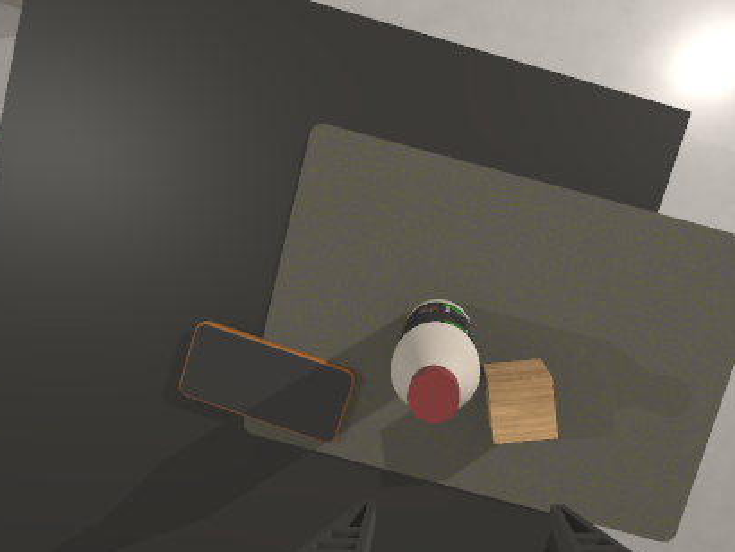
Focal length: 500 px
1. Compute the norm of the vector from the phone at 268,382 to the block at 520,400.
8.7 in
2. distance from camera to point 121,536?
20.1 in
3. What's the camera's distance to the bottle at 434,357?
11.9 in
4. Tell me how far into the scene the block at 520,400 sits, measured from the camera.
15.1 in
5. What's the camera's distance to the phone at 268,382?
18.1 in
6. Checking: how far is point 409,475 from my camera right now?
18.1 in
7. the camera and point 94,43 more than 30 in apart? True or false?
false
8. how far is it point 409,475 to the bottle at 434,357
8.2 in
